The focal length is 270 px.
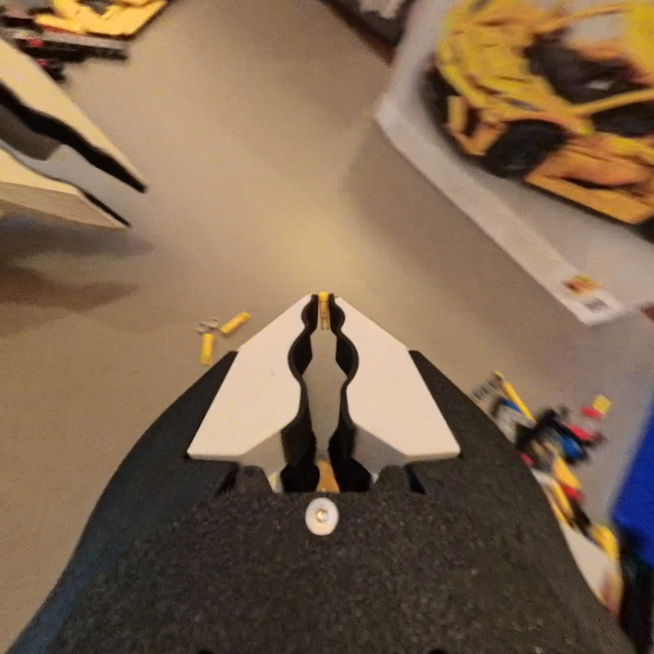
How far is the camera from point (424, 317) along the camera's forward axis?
8.66 inches

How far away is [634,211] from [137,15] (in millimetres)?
401

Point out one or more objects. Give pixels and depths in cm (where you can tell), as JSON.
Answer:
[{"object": "grey table", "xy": [247, 177], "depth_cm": 22.0}, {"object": "small yellow pin", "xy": [323, 311]}]

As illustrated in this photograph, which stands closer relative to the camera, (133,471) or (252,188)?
(133,471)

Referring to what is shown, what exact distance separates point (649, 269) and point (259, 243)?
0.280m

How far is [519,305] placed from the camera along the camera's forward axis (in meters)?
0.237

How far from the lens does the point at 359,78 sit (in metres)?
0.260

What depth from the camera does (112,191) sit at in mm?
199

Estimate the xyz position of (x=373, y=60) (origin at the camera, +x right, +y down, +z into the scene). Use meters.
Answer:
(0.045, -0.259, 0.267)

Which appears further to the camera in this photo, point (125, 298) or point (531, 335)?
point (531, 335)

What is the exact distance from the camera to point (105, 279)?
0.185m

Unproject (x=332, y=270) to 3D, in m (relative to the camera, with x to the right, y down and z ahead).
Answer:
(0.004, -0.044, 0.215)

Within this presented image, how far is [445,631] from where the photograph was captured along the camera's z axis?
0.038 metres

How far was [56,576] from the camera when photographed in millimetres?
148

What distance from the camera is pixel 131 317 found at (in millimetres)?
183

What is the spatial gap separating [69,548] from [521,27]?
384 millimetres

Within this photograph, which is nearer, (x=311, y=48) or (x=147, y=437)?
(x=147, y=437)

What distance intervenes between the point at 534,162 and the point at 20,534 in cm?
38.9
